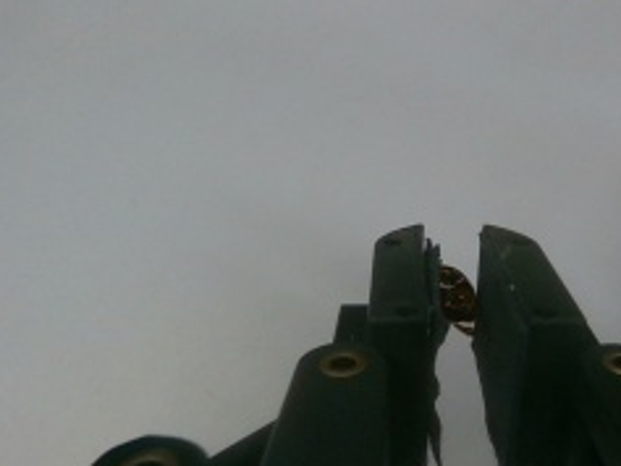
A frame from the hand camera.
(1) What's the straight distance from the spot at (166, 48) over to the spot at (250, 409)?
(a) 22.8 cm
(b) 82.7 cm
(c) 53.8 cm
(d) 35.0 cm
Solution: a
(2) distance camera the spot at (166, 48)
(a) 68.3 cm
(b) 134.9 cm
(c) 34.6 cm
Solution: c
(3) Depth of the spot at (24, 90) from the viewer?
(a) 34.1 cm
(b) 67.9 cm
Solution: a
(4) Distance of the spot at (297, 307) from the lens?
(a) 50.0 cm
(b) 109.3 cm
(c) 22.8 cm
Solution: c
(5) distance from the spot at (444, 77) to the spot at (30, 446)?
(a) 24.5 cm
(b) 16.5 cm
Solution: a
